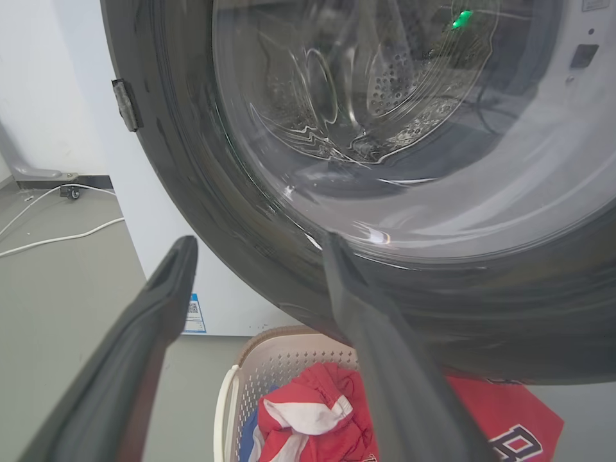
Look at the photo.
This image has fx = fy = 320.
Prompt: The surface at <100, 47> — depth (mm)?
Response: About 267 mm from the camera.

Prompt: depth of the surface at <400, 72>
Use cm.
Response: Close to 34.6 cm.

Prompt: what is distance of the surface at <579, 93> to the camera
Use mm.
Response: Close to 339 mm.

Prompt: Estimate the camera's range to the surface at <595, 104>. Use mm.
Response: 339 mm or so.

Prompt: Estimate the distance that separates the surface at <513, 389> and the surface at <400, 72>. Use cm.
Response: Somewhere around 35.0 cm.

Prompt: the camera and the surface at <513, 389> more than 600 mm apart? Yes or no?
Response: No

